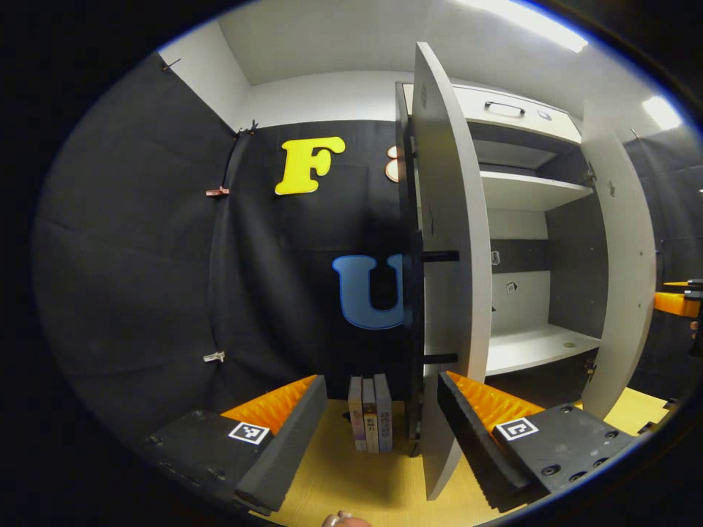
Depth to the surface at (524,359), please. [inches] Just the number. 14
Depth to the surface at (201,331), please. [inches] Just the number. 26
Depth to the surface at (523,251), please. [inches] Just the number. 23
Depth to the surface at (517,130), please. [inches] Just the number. 14
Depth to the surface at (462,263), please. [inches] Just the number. 6
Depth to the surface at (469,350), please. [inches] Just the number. 6
